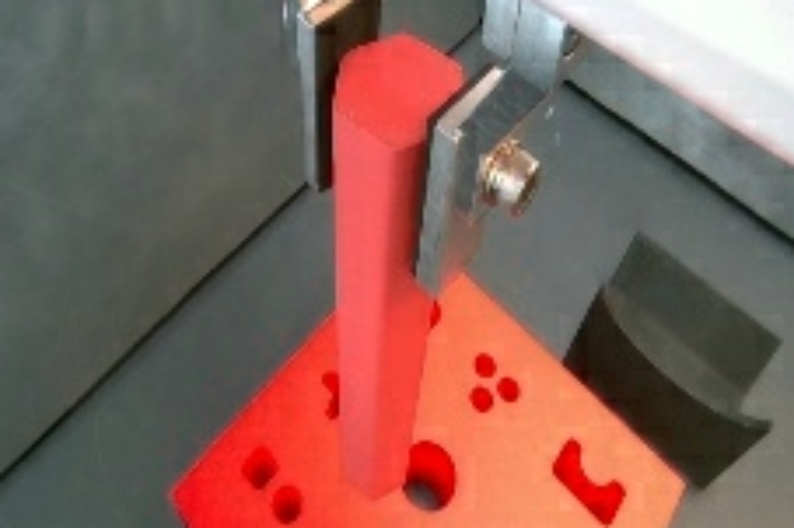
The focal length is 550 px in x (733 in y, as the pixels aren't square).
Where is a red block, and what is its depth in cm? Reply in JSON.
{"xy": [386, 92], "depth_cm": 13.1}
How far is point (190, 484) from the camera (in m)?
0.33
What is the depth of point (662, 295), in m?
0.44
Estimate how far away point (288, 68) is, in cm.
48.4
